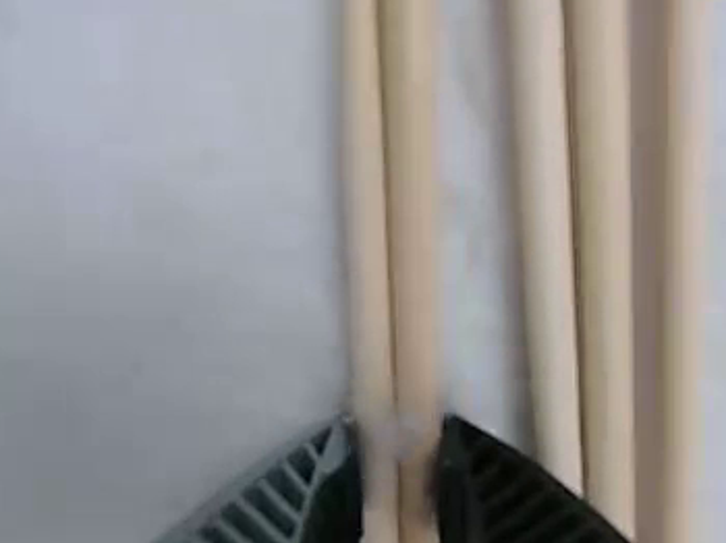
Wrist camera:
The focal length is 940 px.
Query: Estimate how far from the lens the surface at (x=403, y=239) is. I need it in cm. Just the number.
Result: 12.5
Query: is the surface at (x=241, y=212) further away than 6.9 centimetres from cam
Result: yep
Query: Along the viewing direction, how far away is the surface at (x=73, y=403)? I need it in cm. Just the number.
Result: 13.8
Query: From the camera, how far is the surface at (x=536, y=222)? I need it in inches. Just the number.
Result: 4.9
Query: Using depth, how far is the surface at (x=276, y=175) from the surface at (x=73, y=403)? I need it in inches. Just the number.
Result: 1.8
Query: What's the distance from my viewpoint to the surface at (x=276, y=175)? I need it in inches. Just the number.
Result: 4.8
